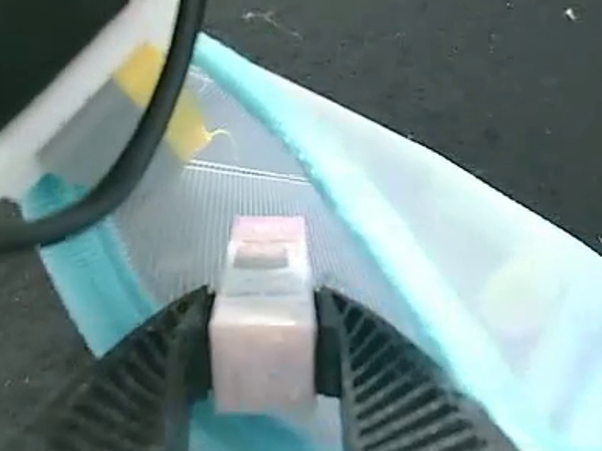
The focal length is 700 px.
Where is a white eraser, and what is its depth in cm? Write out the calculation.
Position in the image: (263, 324)
Endpoints: (212, 315), (315, 315)
Apparent size = 315 − 212 = 103 px
Physical size ≈ 1.8 cm
Depth = focal length × physical size ÷ apparent size = 700 × 1.8 ÷ 103 = 12.2 cm
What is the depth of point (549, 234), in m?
0.272
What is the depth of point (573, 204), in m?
0.296
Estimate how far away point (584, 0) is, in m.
0.393
